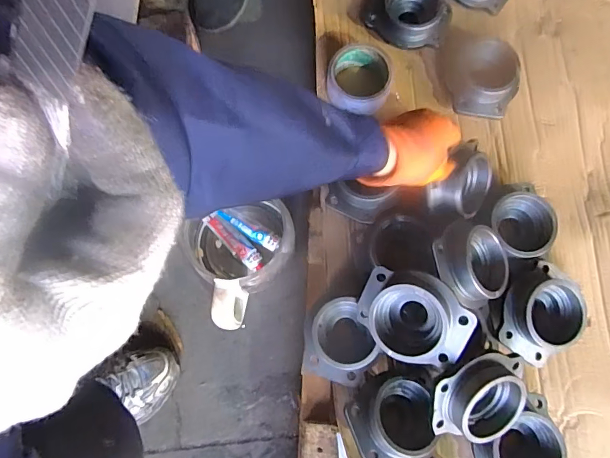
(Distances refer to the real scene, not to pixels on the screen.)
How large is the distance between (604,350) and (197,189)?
58.1 cm

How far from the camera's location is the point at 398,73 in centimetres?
65.4

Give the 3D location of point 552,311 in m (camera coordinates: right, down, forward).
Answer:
(0.320, 0.107, 0.541)

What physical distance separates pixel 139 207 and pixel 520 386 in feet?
1.550

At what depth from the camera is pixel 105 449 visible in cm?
25.4

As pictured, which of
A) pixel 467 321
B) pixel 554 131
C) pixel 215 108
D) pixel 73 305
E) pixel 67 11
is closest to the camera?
pixel 67 11

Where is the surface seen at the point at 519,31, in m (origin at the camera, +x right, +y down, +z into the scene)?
(0.346, -0.320, 0.676)

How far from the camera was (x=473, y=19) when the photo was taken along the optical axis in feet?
2.224

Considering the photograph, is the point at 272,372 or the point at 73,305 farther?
the point at 272,372

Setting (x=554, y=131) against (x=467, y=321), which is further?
(x=554, y=131)

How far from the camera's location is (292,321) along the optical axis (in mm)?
694

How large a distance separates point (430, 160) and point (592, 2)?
1.668 ft

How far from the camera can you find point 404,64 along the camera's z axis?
0.657 m

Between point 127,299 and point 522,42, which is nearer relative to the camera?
point 127,299

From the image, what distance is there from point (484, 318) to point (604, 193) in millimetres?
282

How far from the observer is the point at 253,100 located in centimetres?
27.0

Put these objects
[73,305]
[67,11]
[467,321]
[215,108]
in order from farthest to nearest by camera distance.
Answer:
[467,321], [215,108], [73,305], [67,11]

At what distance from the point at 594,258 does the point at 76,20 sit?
0.680m

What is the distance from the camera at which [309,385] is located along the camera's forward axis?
0.580 m

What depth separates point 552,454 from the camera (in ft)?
1.612

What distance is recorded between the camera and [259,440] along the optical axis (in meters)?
0.658

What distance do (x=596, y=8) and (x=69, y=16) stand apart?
82.7cm

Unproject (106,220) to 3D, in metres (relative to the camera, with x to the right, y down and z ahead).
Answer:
(-0.061, -0.002, 0.127)
